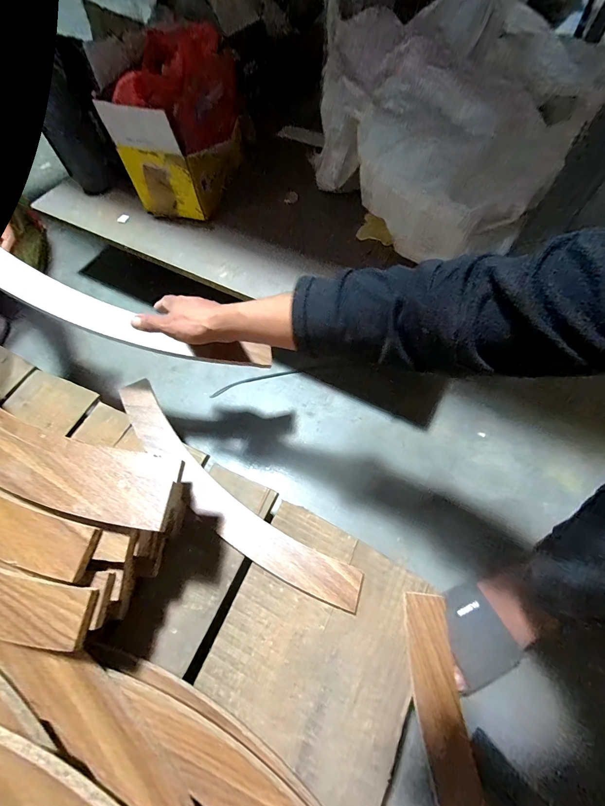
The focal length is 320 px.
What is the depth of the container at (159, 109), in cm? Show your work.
Endpoints: (168, 25), (168, 218)
Actual size ≈ 34.7 cm
Size in the image = 218 - 25 = 193 px
Depth = focal length · actual size / size in the image = 320 · 34.7 / 193 = 57.5 cm
